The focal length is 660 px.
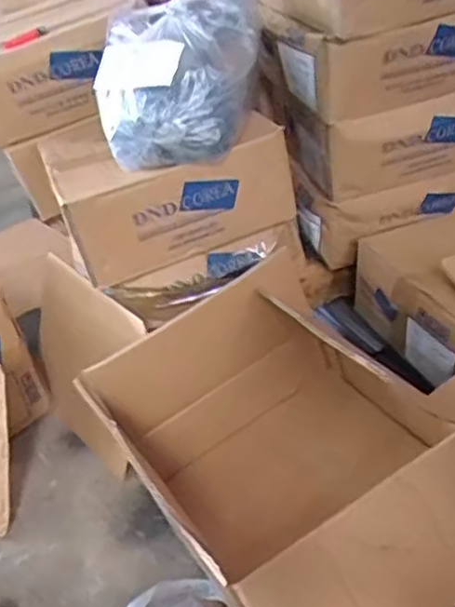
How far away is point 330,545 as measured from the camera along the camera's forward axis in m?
0.664

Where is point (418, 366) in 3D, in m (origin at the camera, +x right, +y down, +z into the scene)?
(0.286, 0.094, 0.975)

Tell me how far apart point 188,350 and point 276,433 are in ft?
0.597

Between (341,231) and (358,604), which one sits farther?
(341,231)

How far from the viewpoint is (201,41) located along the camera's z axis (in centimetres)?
87.9

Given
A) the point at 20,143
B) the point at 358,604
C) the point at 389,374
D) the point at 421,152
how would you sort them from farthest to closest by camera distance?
the point at 20,143, the point at 421,152, the point at 389,374, the point at 358,604

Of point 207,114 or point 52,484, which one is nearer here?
point 207,114

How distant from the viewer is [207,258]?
3.241ft

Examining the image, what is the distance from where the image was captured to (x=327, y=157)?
3.358ft

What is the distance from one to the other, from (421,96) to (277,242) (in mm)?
303

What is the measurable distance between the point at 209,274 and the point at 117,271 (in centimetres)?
14.0

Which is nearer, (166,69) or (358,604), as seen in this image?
(358,604)

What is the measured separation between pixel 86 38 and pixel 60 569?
0.802m

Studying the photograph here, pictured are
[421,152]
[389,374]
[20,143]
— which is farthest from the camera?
[20,143]

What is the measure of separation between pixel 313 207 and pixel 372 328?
225mm

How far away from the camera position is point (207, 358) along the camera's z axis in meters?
1.003

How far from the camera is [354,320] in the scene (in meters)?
1.149

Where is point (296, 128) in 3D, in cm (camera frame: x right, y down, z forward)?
(11.9, -30.2, 112.3)

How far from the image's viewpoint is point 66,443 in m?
1.067

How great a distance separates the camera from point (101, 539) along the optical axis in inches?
36.32

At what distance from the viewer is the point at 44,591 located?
873mm

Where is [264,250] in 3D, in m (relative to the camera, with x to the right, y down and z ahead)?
(0.057, -0.081, 1.003)

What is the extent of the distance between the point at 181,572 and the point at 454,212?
681 mm
